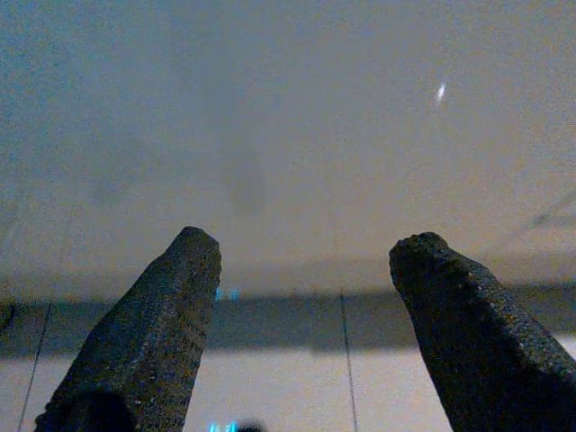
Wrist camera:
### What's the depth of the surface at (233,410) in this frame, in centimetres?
61.2 centimetres

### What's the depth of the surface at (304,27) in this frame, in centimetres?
17.5 centimetres

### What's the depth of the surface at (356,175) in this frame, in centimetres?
30.1 centimetres

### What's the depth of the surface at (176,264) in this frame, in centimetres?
7.7 centimetres

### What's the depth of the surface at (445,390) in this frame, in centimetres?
7.7 centimetres

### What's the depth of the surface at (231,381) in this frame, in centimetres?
63.3 centimetres

